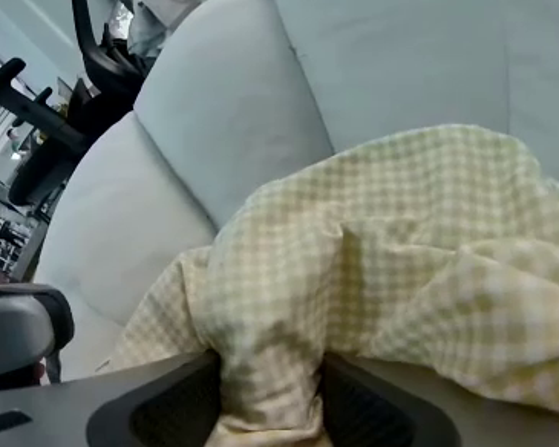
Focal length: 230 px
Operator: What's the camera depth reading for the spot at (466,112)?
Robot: 12.8 cm
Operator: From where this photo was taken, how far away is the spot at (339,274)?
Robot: 9.4 cm
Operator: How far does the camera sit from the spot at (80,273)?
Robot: 17.0 cm
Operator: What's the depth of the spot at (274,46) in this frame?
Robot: 20.7 cm
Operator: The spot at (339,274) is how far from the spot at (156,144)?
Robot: 26.7 cm
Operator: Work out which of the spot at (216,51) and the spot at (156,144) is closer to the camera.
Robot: The spot at (216,51)
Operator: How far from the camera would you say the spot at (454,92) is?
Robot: 12.9 cm
